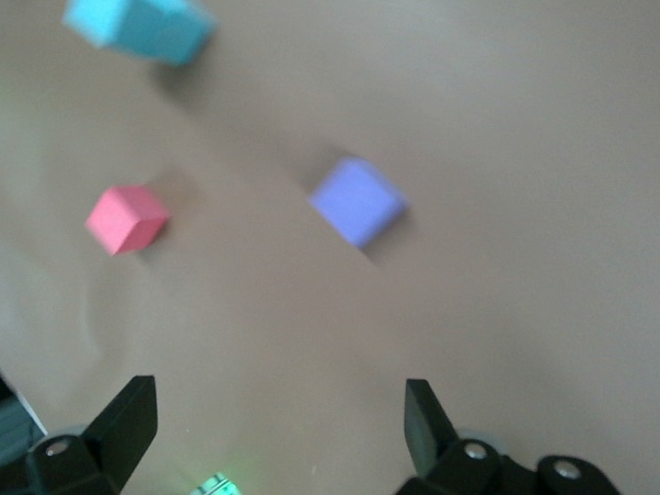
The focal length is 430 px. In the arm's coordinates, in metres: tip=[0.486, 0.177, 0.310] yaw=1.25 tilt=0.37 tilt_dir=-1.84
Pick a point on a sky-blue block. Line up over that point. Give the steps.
Sky-blue block: pixel (142, 18)
Where the gripper would land: (405, 251)
Offset right in the picture ≈ -0.257 m
Offset up in the picture ≈ 0.245 m
Picture right, in the arm's axes = (cos(yaw), sin(yaw)) = (cos(1.25), sin(1.25)) = (0.315, 0.949)
Picture up, in the arm's axes = (-sin(yaw), cos(yaw)) = (-0.949, 0.315)
Move = offset right · picture right + offset up · picture up = -0.257 · (0.315, 0.949) + 0.245 · (-0.949, 0.315) = (-0.313, -0.167) m
Goal = tip + move = (0.486, 0.177) + (-0.313, -0.167) = (0.173, 0.010) m
Length of the move = √((-0.313)² + (-0.167)²) = 0.355 m
Lined up before the move (within 0.02 m)? 0.355 ≥ 0.02, so no
